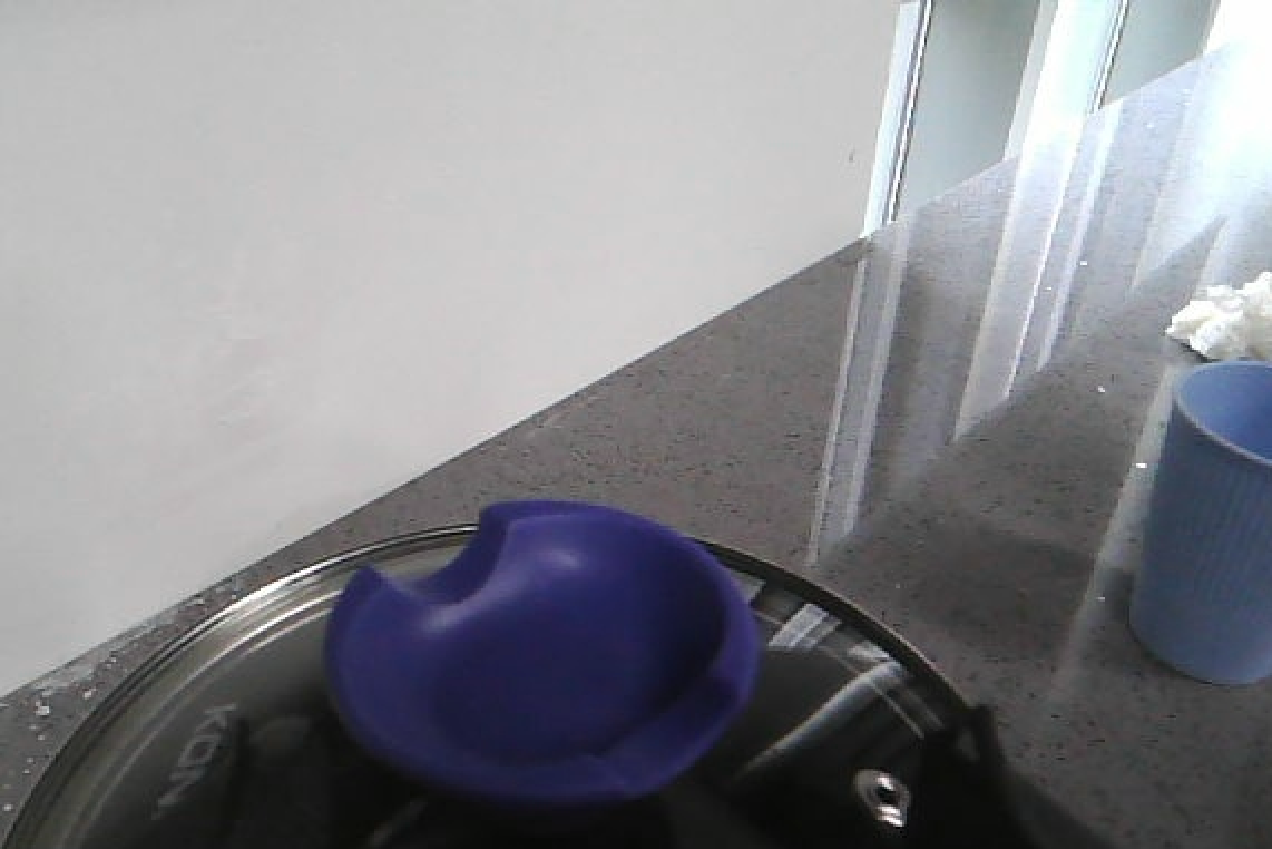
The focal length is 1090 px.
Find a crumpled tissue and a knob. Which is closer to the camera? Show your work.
Crumpled tissue: pixel (1250, 324), depth: about 62.1 cm
Knob: pixel (546, 658), depth: about 17.1 cm
Depths: 17.1 < 62.1
Answer: knob
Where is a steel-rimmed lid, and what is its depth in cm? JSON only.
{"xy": [134, 714], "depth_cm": 21.6}
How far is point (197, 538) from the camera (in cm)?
44.5
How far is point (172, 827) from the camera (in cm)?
8.3
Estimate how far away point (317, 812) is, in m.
0.10
